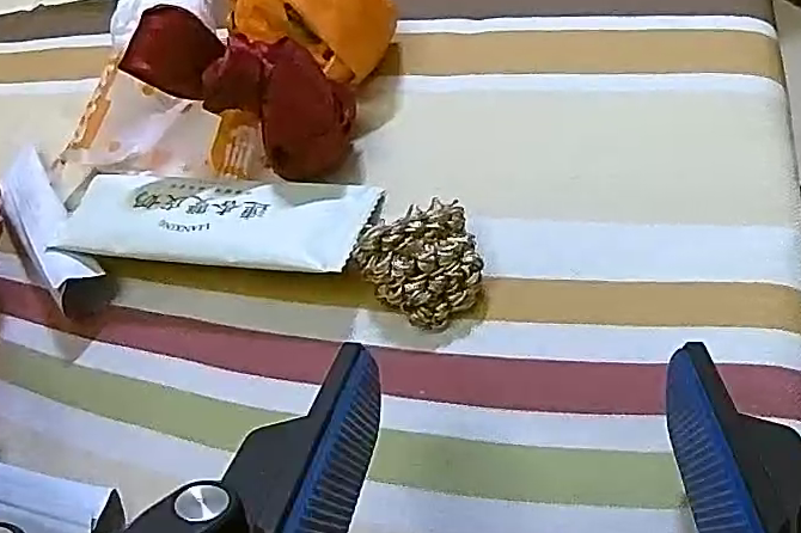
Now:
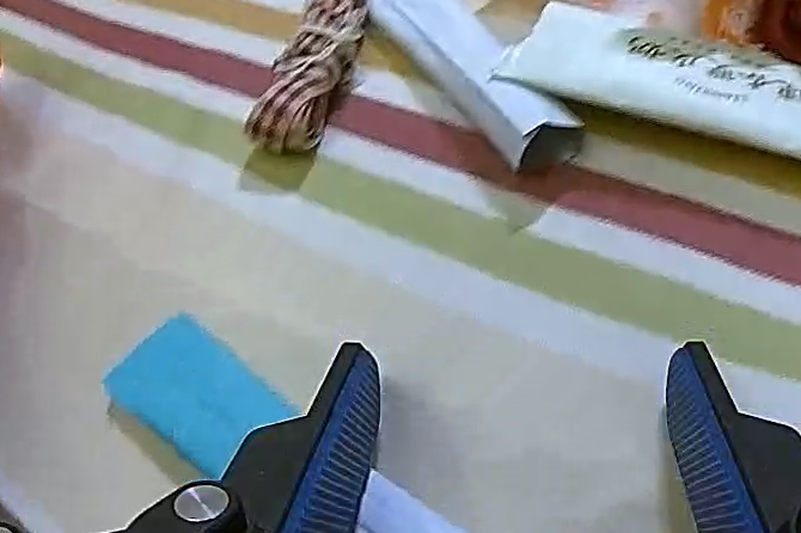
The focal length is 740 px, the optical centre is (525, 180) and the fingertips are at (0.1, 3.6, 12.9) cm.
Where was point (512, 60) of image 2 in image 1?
[60, 231]
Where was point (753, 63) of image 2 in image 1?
[233, 191]
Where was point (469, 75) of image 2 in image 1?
[35, 250]
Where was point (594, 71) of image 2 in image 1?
[107, 228]
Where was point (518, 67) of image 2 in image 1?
[61, 237]
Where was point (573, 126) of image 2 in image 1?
[96, 275]
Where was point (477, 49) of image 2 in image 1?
[46, 226]
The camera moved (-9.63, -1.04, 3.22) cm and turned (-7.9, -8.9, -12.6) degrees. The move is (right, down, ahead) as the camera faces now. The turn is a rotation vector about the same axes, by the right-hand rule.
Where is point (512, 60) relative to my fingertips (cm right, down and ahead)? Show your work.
In image 1: (60, 231)
Lens distortion: too large to triangulate
Depth by eye ≈ 16.4 cm
Right of the camera = (x - centre x) * depth / focal length = (512 - 525) * 16.4 / 740 = -0.3 cm
Down from the camera = (y - centre y) * depth / focal length = (60 - 180) * 16.4 / 740 = -2.7 cm
From the fingertips = (right, down, depth) - fingertips = (-0.3, -2.7, 16.4) - (0.1, 3.6, 12.9) = (-0.4, -6.3, 3.5) cm
Is that point where the fingertips would close? no
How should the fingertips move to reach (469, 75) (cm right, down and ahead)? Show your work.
In image 1: (35, 250)
Lens distortion: too large to triangulate
Depth by eye ≈ 16.3 cm
Right of the camera = (x - centre x) * depth / focal length = (469 - 525) * 16.3 / 740 = -1.2 cm
Down from the camera = (y - centre y) * depth / focal length = (75 - 180) * 16.3 / 740 = -2.3 cm
From the fingertips = (right, down, depth) - fingertips = (-1.2, -2.3, 16.3) - (0.1, 3.6, 12.9) = (-1.3, -5.9, 3.4) cm
Is that point where the fingertips would close? no
